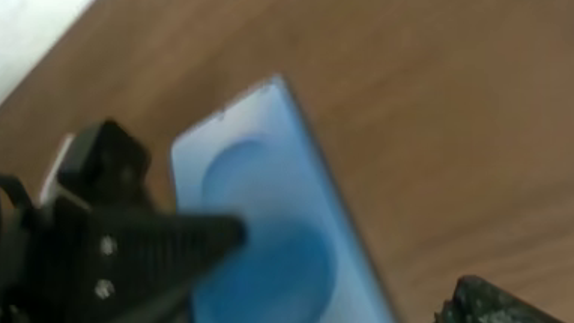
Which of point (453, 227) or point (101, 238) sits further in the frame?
point (453, 227)

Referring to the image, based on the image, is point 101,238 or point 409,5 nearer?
point 101,238

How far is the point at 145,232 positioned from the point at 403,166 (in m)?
0.209

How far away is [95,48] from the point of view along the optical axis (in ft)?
1.633

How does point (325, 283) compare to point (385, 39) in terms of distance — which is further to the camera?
point (385, 39)

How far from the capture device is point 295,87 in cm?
38.9

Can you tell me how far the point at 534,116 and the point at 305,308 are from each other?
21.9 cm

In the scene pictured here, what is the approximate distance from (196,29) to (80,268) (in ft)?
0.961

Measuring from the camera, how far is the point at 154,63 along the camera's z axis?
45.8 centimetres

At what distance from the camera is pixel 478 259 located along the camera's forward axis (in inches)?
13.13

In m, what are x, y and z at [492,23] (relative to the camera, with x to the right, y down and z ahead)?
(0.129, -0.089, 0.323)

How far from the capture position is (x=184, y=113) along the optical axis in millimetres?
442

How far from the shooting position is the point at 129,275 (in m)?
0.188

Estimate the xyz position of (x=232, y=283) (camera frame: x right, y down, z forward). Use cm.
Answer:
(-2.1, 4.6, 18.7)

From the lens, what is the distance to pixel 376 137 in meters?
0.361

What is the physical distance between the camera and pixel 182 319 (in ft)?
0.661

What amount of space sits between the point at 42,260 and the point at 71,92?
0.370m

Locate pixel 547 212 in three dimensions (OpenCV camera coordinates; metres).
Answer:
(0.152, 0.029, 0.315)

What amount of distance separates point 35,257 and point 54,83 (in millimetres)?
395

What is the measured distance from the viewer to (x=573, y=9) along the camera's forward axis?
303 millimetres

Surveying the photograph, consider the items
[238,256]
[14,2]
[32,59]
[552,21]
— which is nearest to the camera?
[238,256]

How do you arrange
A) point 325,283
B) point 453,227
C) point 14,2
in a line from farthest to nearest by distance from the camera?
point 14,2 > point 453,227 > point 325,283

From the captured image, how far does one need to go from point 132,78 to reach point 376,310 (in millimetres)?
386
